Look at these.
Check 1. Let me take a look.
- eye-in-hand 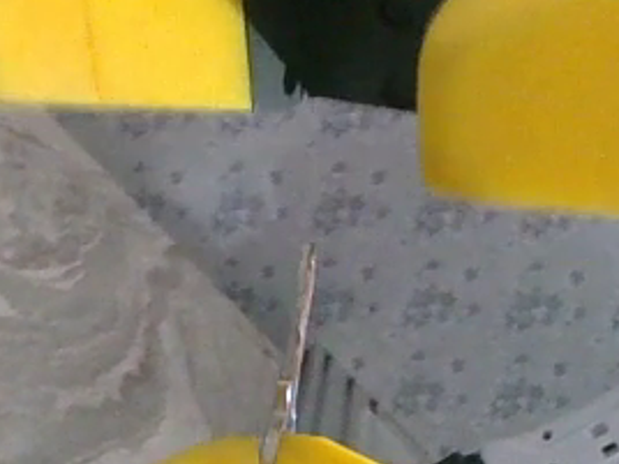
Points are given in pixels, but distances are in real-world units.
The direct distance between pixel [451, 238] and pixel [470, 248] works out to 1.7 centimeters.
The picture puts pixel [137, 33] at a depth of 12.4 centimeters.
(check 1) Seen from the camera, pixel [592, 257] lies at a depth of 77.1 centimeters.
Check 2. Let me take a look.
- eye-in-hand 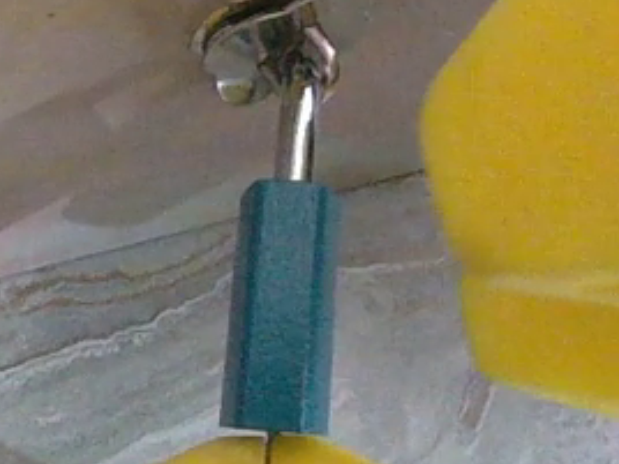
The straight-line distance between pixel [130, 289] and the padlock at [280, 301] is 5.6 centimeters.
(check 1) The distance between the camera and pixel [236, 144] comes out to 76.7 centimeters.
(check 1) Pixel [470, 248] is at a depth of 77.9 centimeters.
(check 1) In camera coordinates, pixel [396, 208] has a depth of 77.4 centimeters.
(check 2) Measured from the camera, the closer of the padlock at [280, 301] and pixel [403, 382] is the padlock at [280, 301].
